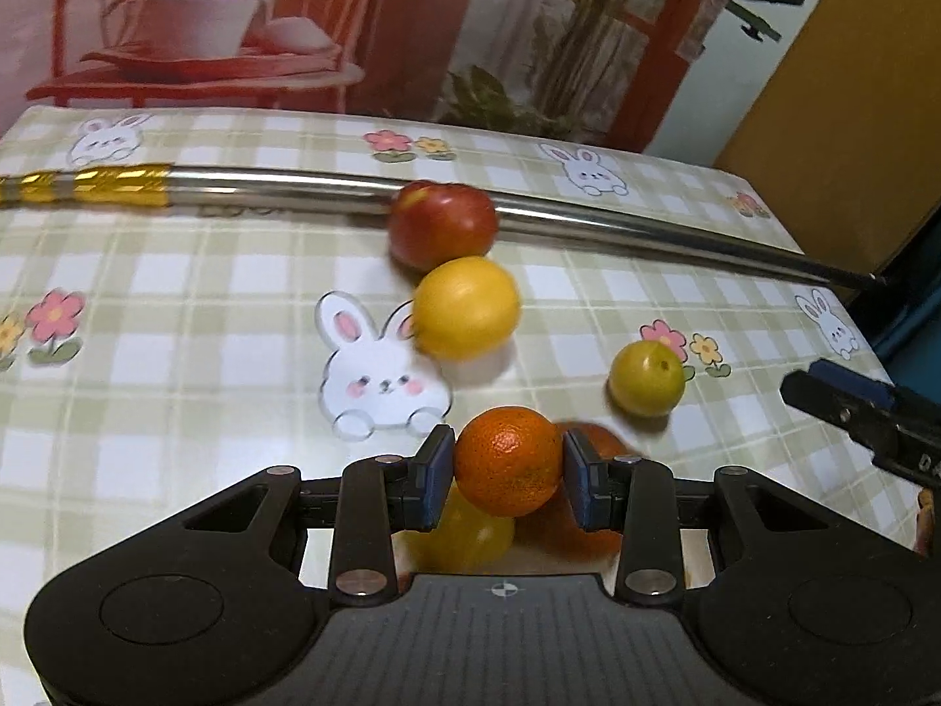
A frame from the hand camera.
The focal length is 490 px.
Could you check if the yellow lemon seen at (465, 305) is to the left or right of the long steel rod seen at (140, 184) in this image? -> right
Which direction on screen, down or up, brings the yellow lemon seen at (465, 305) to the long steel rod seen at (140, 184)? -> up
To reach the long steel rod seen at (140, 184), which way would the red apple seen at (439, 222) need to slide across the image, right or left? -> left
